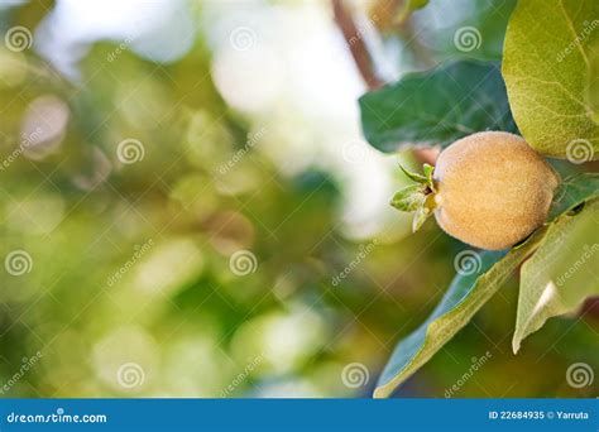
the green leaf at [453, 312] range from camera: 466 millimeters.
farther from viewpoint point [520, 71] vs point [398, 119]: Point [398, 119].
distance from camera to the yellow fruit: 462 millimeters.
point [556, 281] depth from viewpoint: 458 millimeters.
